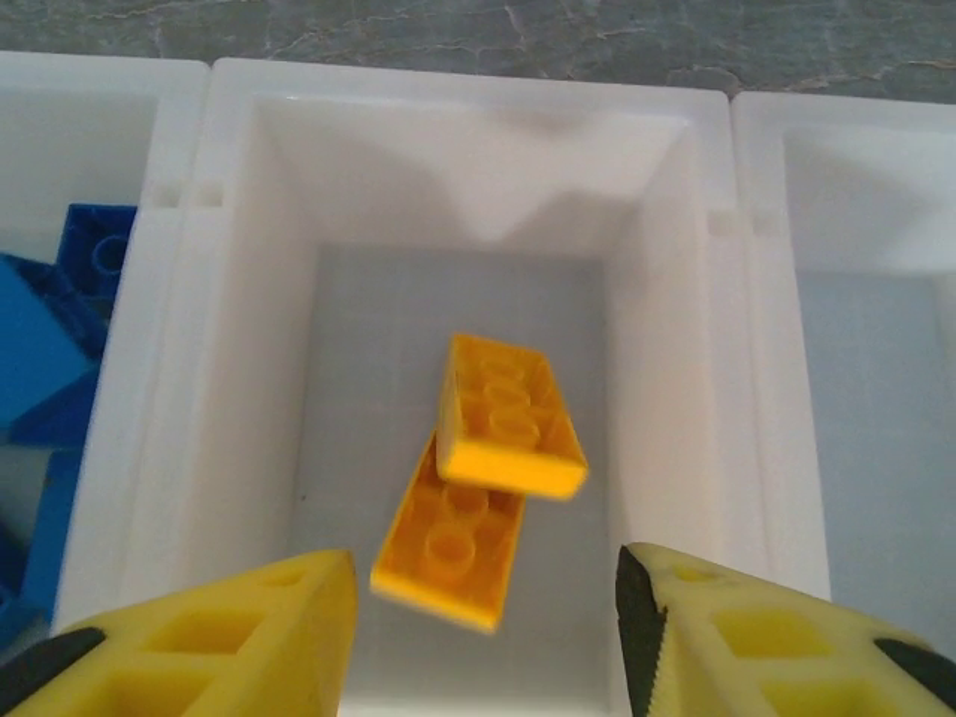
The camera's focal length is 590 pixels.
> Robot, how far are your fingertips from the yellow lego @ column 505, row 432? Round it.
It's 5cm.
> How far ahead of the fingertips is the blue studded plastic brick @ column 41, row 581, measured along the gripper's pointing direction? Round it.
4cm along the approach axis.
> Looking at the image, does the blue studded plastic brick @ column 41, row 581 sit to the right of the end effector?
no
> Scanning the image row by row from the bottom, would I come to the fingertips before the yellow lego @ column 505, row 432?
Yes.
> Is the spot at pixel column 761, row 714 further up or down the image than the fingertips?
In the image, the spot at pixel column 761, row 714 appears further down.
